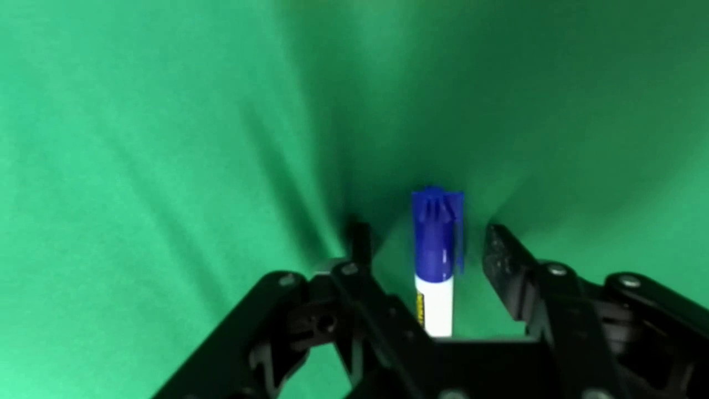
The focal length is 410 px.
1. Can you tell how far the marker at (435,260) is from the camera, in cm?
Looks like 15.8 cm.
2. Distance of the surface at (689,170) from the lens, in cm?
Approximately 16.0 cm.
3. Along the viewing direction, how far away is the surface at (506,194), in cm?
That's 16.3 cm.
4. Next, the distance between the surface at (380,360) and the marker at (435,260). Answer in cm.
Straight line: 7.5 cm.
5. what is distance of the surface at (10,133) to the camera
Answer in cm.
I'd say 14.5 cm.
6. I need to know: is the surface at (436,311) over 9 cm from the camera? (Y/N)
Y
